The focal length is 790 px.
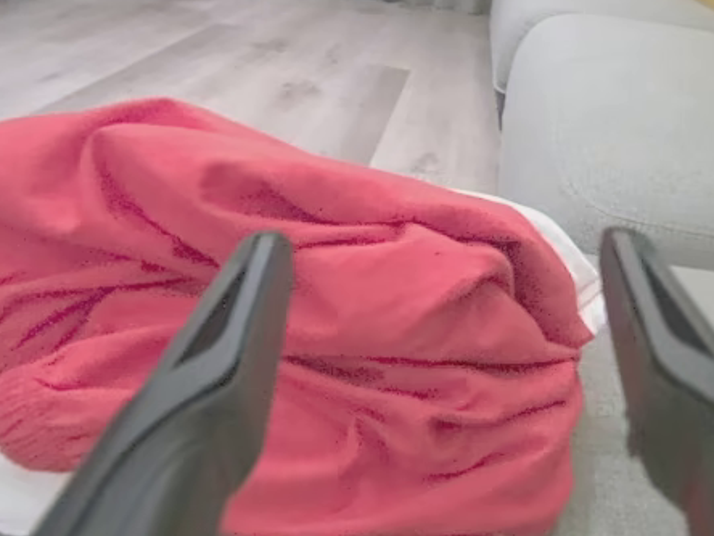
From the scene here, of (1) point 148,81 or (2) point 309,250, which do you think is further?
(1) point 148,81

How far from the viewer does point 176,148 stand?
0.24 meters

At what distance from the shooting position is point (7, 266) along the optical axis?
270 millimetres

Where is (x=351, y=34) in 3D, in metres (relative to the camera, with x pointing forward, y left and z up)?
(2.847, 0.018, 0.860)

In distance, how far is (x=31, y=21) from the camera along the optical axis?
2.48m

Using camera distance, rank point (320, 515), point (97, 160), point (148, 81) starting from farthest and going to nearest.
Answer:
1. point (148, 81)
2. point (97, 160)
3. point (320, 515)

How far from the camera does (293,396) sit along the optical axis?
24.8cm

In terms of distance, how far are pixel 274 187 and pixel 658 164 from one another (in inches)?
21.87

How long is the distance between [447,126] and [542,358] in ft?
5.65

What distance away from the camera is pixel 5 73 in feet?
6.42

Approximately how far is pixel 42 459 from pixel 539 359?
153mm

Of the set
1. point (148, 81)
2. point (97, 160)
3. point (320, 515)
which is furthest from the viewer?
point (148, 81)

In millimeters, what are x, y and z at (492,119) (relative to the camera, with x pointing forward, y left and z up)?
(2032, -361, 392)

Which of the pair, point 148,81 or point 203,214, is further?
point 148,81

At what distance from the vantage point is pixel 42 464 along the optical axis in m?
0.23

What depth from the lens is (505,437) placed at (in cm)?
23.9

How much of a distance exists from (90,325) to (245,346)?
19.3 cm

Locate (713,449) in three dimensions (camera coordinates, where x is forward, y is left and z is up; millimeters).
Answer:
(72, -33, -17)

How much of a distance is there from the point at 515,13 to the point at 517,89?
28.51 inches

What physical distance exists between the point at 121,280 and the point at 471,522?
131mm

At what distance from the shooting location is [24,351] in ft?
0.87

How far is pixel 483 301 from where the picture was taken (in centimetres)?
24.4

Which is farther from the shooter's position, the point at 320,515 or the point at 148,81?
the point at 148,81
